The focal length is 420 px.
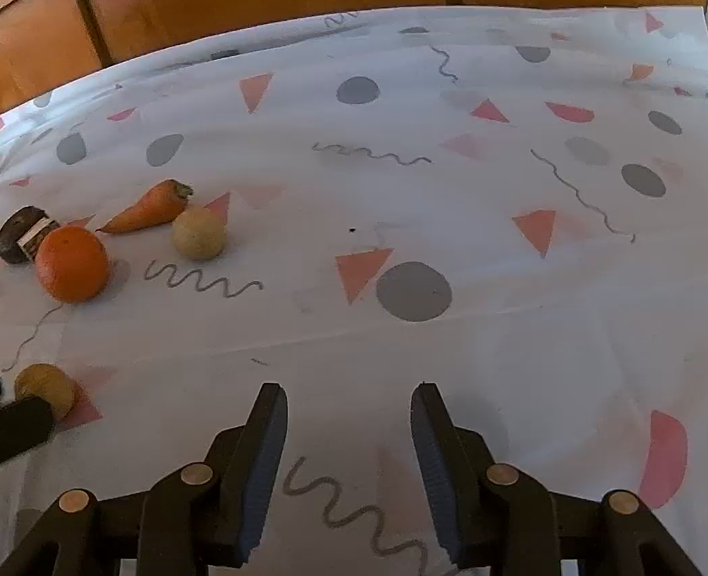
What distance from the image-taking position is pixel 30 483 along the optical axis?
11.7cm

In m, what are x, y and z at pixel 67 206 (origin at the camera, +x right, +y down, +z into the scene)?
(-0.198, -0.056, 0.237)

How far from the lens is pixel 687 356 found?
0.417ft

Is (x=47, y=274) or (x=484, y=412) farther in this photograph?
(x=47, y=274)

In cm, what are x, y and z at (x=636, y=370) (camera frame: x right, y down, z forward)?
(10.5, 3.1, 12.8)

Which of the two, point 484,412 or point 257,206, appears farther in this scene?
point 257,206

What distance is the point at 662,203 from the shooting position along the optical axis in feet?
0.600

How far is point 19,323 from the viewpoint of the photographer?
0.172 m

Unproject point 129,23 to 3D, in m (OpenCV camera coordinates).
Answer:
(-0.236, -0.279, 0.330)

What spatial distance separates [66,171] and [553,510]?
0.355 meters

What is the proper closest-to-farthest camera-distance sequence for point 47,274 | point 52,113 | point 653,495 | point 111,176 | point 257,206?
point 653,495 < point 47,274 < point 257,206 < point 111,176 < point 52,113

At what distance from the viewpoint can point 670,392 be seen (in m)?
0.120

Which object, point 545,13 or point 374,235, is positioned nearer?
point 374,235

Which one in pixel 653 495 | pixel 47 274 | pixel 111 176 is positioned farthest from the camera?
pixel 111 176

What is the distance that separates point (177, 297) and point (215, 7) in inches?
13.16

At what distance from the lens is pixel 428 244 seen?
179mm

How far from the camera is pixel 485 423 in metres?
0.126

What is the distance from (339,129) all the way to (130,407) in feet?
0.639

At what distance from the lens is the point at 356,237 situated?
0.613ft

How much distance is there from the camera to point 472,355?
0.143 meters

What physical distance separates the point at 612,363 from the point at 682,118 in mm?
259

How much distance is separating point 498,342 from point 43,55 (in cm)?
53.2

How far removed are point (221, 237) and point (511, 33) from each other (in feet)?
1.100
